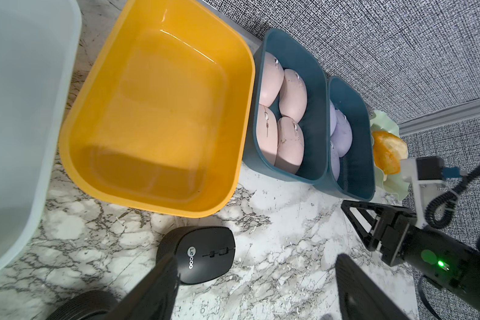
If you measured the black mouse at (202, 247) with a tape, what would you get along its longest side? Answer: 92 mm
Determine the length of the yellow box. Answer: 238 mm
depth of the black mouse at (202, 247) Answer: 232 mm
